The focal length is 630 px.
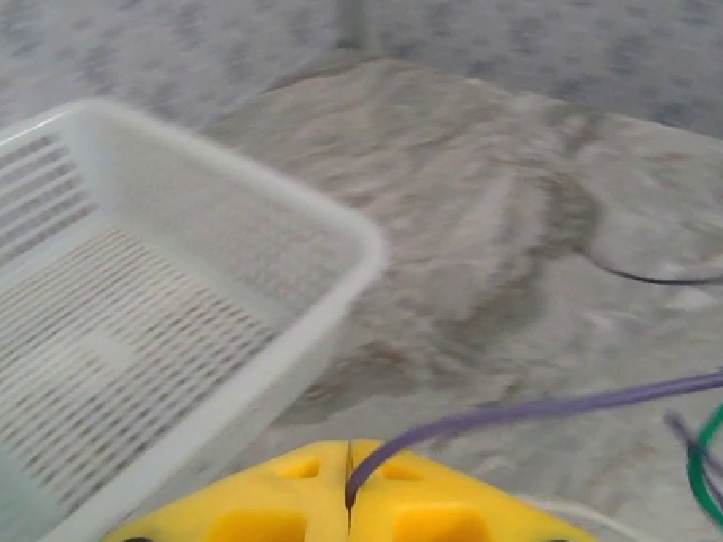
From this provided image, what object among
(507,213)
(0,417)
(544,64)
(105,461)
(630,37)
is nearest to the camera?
(105,461)

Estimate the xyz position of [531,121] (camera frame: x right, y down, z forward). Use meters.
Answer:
(0.174, -0.154, 0.640)

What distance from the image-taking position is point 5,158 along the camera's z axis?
0.484m

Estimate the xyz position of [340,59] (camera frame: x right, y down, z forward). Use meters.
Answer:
(-0.027, -0.270, 0.785)

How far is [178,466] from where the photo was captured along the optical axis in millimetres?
268

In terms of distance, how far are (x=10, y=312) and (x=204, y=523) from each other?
0.482 meters

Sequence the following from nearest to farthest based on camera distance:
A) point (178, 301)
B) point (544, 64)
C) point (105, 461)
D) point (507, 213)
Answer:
point (105, 461) < point (178, 301) < point (507, 213) < point (544, 64)

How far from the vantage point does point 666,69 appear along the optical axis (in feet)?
2.144

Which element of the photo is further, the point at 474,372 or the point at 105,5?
the point at 105,5

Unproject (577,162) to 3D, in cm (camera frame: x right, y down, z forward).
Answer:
(20.0, -10.0, 57.9)

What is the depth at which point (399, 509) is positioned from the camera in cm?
7.2

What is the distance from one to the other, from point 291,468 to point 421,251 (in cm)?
43.0

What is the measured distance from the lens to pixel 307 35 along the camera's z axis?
31.50 inches

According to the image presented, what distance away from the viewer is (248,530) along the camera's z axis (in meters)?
0.074

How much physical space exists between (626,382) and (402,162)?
0.293 meters

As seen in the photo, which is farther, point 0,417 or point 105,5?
point 105,5

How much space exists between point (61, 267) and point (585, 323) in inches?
16.32

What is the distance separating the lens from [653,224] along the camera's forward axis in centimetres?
51.0

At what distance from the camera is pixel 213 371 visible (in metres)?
0.423

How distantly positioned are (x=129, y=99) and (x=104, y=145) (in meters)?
0.123

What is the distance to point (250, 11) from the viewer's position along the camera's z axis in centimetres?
70.5

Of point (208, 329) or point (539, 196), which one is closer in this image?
point (208, 329)

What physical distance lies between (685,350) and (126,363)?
1.237 feet
